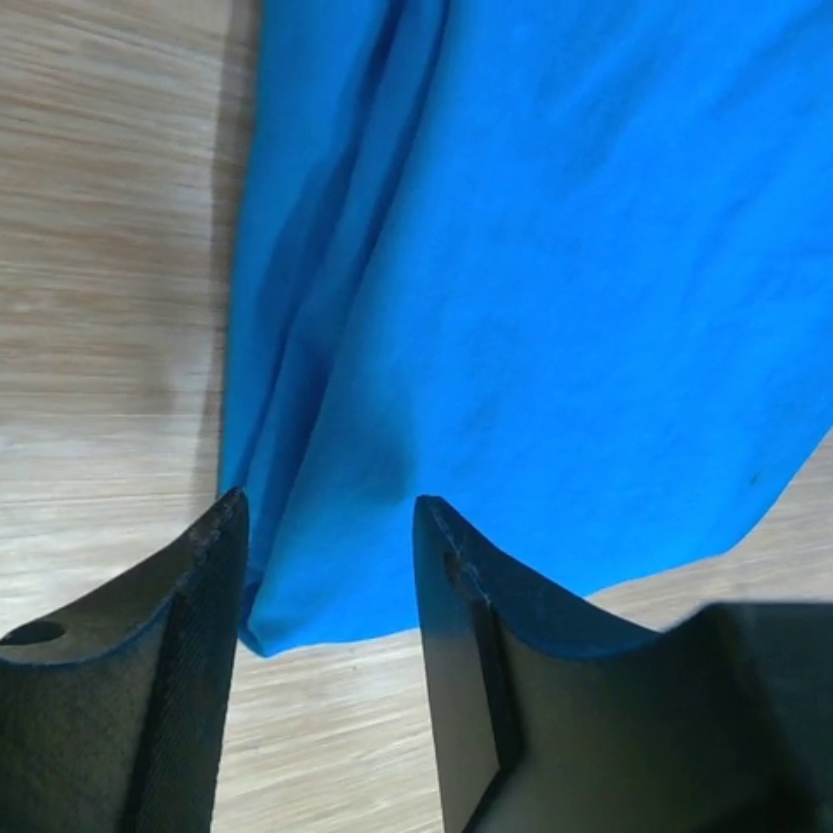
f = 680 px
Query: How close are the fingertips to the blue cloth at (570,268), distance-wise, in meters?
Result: roughly 0.08 m
